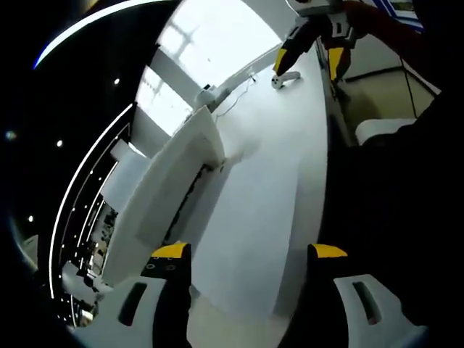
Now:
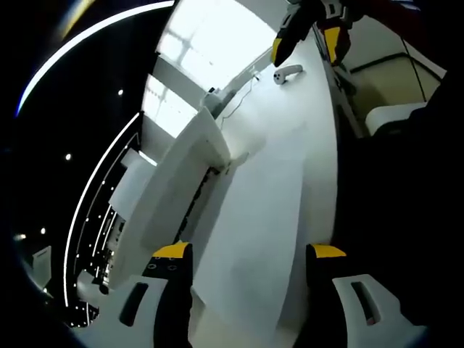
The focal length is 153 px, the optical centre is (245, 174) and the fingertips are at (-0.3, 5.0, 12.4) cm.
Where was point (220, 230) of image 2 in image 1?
[217, 223]
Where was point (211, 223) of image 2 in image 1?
[205, 218]
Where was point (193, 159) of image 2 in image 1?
[189, 155]
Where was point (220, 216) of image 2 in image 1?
[214, 212]
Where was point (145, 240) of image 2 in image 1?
[138, 234]
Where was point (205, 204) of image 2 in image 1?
[198, 199]
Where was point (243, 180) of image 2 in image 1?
[239, 179]
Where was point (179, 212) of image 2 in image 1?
[172, 207]
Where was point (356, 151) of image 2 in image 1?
[346, 159]
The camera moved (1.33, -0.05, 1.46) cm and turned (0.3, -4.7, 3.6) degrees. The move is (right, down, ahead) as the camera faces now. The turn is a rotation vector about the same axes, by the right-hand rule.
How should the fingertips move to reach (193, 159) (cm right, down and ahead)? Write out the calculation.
Same point in image 1: (189, 155)
Lens distortion: small
With the camera's turn undone = (189, 155) rotated by (-0.3, 4.7, -3.6) degrees = (202, 159)
Shift in x = 202 - 193 = 9 px, too small to triangulate
Estimated depth ≈ 32.1 cm
Right of the camera ≈ -11.6 cm
Down from the camera ≈ -3.5 cm
Offset = (right, down, depth) - fingertips = (-11.6, -3.5, 32.1) - (-0.3, 5.0, 12.4) = (-11.3, -8.5, 19.7) cm
Between the fingers? no
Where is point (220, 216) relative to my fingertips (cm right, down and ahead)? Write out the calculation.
Same point in image 1: (214, 212)
Lens distortion: small
With the camera's turn undone = (214, 212) rotated by (-0.3, 4.7, -3.6) degrees = (229, 214)
Shift in x = 229 - 220 = 9 px, too small to triangulate
Estimated depth ≈ 21.4 cm
Right of the camera ≈ -3.8 cm
Down from the camera ≈ 6.0 cm
Offset = (right, down, depth) - fingertips = (-3.8, 6.0, 21.4) - (-0.3, 5.0, 12.4) = (-3.5, 1.0, 9.0) cm
Between the fingers? no
